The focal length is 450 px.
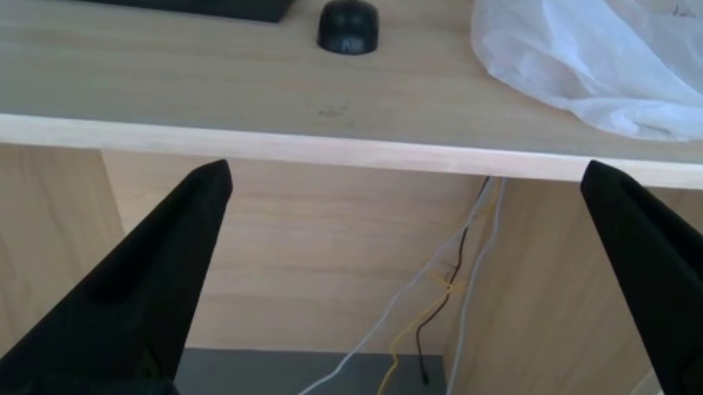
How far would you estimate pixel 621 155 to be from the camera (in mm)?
256

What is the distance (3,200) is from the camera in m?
0.57

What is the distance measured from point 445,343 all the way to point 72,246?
79.7cm

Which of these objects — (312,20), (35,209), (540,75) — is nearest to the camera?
(540,75)

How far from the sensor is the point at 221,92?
27.9cm

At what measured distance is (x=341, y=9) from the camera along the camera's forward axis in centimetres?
35.4

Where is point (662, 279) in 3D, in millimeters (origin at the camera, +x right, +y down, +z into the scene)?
(65, 17, 89)

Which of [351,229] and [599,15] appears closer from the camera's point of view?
[599,15]

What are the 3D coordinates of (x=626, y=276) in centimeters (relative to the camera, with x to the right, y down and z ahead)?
(6.6, 1.9, 10.3)

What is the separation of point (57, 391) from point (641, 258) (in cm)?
11.2

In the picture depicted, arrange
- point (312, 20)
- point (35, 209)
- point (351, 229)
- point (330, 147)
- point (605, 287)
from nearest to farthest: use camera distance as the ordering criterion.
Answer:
point (330, 147) → point (312, 20) → point (605, 287) → point (35, 209) → point (351, 229)

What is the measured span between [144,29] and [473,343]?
0.79 metres

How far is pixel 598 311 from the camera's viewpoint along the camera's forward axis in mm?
499

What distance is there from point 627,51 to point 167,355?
0.31m

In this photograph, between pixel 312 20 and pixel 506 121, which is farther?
pixel 312 20

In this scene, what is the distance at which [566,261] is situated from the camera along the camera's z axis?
566 mm

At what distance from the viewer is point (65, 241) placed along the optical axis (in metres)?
0.71

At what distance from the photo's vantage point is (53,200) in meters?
0.67

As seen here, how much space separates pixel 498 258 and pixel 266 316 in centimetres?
54.9

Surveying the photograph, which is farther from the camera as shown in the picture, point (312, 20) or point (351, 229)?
point (351, 229)

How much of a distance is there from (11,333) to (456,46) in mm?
681

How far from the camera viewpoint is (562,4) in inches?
11.63

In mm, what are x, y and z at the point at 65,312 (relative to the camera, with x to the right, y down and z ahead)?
(-48, 19, 77)
